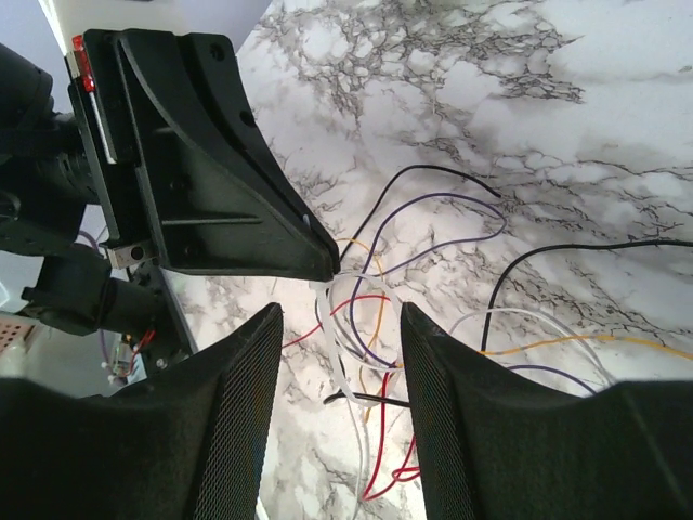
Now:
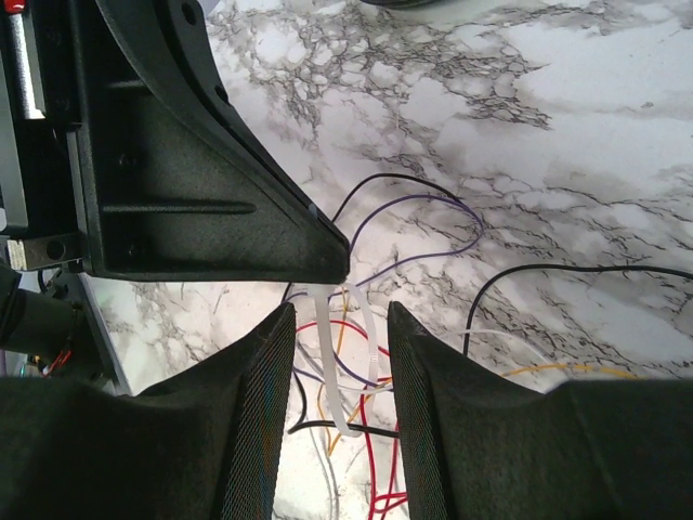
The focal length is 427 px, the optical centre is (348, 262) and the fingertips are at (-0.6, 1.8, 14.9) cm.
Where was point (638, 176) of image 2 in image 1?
[672, 143]
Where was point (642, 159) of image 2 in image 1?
[677, 126]
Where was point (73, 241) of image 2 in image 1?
[149, 245]
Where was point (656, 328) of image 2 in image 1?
[686, 294]
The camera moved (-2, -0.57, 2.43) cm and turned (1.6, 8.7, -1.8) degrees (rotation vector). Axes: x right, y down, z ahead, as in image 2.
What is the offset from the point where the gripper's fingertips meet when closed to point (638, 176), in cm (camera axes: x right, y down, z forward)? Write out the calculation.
Match in image 1: (672, 143)
Lens distortion: small
Without the rotation = (672, 143) rotated by (-1.6, -8.7, 1.8) degrees = (581, 174)
Shift in x = 581 - 638 = -57 px
Pixels from centre = 581 - 348 = 233 px
Depth = (focal length * move right - pixels from centre * move ahead) / shift = (427 * (-2) - 233 * 2.43) / (-57) = (-854 - 566.19) / (-57) = -1420.19 / (-57) = 24.9 cm
Right of the camera ≈ 17.1 cm
Down from the camera ≈ -5.1 cm
From the fingertips = (right, down, depth) - fingertips = (17.1, -5.1, 24.9) - (-0.6, 1.8, 14.9) = (17.7, -6.9, 10.0) cm
Between the fingers? no
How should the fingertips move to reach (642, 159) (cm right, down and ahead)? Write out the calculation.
Match in image 1: (677, 126)
Lens distortion: small
Without the rotation = (677, 126) rotated by (-1.6, -8.7, 1.8) degrees = (585, 160)
Shift in x = 585 - 642 = -57 px
Pixels from centre = 585 - 348 = 237 px
Depth = (focal length * move right - pixels from centre * move ahead) / shift = (427 * (-2) - 237 * 2.43) / (-57) = (-854 - 575.91) / (-57) = -1429.91 / (-57) = 25.1 cm
Right of the camera ≈ 17.5 cm
Down from the camera ≈ -6.1 cm
From the fingertips = (right, down, depth) - fingertips = (17.5, -6.1, 25.1) - (-0.6, 1.8, 14.9) = (18.1, -7.9, 10.2) cm
Between the fingers? no
